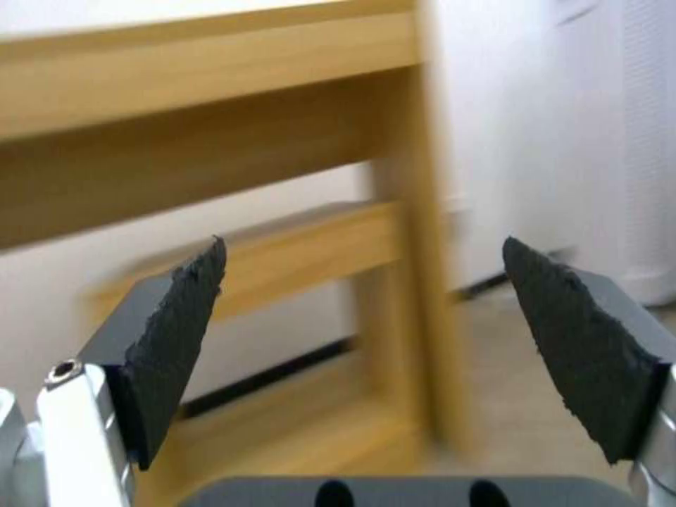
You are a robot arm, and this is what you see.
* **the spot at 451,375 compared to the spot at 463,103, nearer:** spot at 451,375
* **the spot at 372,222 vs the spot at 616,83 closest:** spot at 372,222
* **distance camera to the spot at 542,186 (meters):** 1.685
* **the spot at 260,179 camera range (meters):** 0.917
